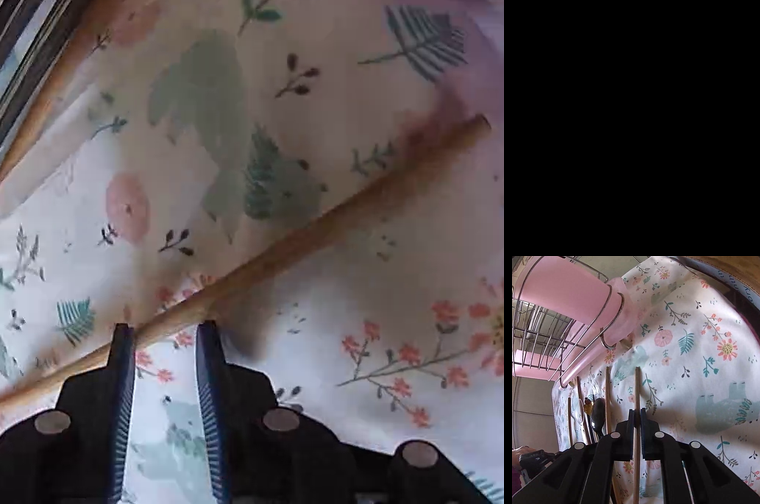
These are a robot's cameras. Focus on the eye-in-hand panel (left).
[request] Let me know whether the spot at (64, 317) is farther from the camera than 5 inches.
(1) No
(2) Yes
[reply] (2)
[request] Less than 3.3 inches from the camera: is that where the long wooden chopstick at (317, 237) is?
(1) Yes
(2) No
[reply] (2)
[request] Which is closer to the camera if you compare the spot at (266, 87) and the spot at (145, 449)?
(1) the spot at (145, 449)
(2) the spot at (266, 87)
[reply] (2)
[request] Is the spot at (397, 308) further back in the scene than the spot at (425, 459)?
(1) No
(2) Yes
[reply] (2)
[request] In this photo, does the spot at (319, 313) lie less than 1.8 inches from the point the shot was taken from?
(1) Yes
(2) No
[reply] (2)
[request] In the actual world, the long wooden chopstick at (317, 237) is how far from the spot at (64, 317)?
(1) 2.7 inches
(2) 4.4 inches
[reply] (2)
